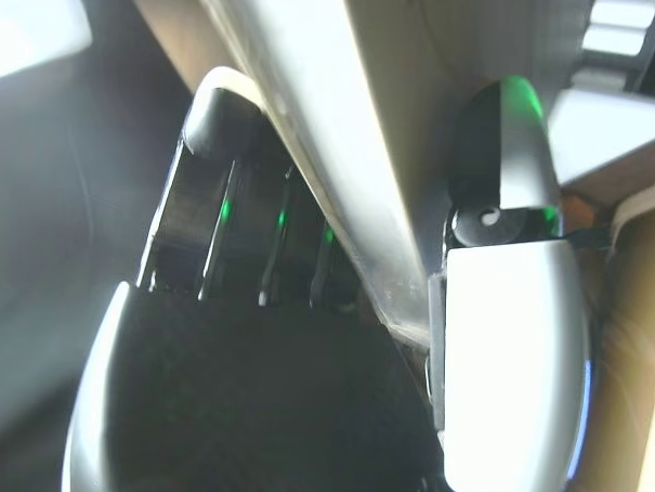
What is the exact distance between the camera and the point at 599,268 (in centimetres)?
82.0

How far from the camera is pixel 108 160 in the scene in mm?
765

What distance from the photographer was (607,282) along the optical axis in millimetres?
817

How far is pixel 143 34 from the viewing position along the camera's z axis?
70.1cm

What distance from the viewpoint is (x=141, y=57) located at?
71.8cm

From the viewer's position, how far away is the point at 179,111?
80.1 centimetres

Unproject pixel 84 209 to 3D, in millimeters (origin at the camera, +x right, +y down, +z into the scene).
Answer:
(-507, -75, 772)

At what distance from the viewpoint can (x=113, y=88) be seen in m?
0.716

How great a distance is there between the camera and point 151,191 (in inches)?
33.11

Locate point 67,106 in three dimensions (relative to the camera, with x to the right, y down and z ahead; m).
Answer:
(-0.476, -0.255, 0.684)

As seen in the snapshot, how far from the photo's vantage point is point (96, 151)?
746mm
